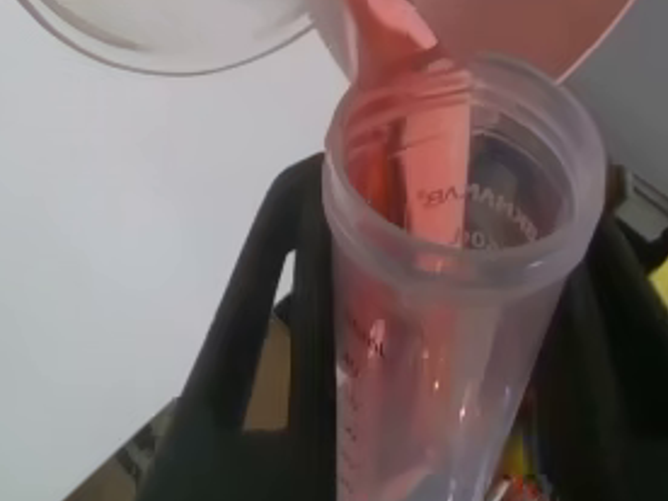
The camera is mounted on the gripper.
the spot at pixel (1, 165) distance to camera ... 25 cm
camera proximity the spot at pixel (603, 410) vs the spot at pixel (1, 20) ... the spot at pixel (603, 410)
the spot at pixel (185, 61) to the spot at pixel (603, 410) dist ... 21 cm
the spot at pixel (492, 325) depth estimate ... 10 cm
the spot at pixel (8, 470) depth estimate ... 35 cm
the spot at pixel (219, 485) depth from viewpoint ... 7 cm
